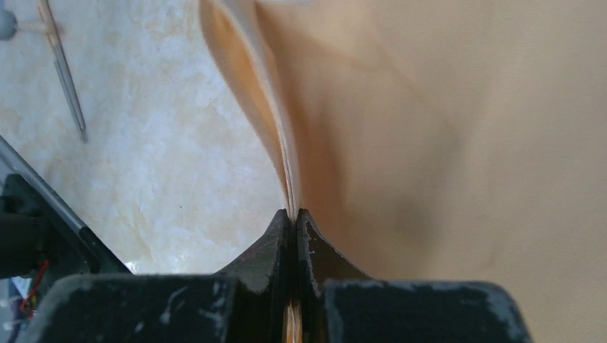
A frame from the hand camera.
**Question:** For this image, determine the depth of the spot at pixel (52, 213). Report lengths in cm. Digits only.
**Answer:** 31.5

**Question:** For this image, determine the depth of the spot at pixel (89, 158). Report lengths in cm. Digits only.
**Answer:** 29.3

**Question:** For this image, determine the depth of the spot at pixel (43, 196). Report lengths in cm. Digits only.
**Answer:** 33.0

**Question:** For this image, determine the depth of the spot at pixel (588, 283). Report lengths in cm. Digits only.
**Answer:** 11.8

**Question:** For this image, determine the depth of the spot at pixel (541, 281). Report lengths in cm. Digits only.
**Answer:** 12.6

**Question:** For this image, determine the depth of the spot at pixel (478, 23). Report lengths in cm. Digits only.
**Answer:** 13.7

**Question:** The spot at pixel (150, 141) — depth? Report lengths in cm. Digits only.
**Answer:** 25.1

